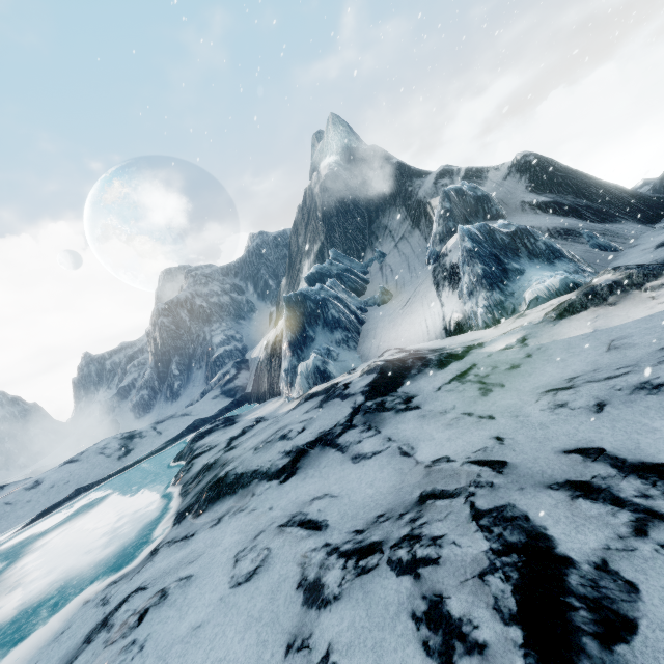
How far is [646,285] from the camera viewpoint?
1055 centimetres

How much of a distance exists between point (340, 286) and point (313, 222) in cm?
1637

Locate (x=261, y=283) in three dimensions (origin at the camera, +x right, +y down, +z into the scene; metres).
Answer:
(-15.73, -10.83, 74.56)

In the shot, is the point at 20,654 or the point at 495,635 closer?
the point at 495,635

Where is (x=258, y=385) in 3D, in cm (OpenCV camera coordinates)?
(-704, 514, 3197)

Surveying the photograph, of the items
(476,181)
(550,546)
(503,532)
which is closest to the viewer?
(550,546)

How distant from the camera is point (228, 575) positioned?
19.9 feet

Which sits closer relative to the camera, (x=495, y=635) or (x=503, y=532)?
(x=495, y=635)

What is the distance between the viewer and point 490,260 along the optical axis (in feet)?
64.2

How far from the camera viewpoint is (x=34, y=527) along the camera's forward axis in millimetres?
22234

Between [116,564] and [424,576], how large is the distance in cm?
1133

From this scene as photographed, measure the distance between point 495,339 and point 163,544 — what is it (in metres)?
13.2

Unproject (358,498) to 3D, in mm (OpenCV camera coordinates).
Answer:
(541, 3405, 6789)

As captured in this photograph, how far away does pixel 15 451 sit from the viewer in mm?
67625

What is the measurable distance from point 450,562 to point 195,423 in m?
33.3

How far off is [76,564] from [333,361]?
51.7 feet

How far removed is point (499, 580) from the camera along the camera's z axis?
3.36m

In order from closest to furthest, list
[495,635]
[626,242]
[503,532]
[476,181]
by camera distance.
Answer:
1. [495,635]
2. [503,532]
3. [626,242]
4. [476,181]

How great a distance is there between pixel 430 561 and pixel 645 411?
472 centimetres

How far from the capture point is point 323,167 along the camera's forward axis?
5012cm

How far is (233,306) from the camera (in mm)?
69062

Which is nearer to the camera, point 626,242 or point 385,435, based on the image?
point 385,435

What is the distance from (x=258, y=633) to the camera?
451cm
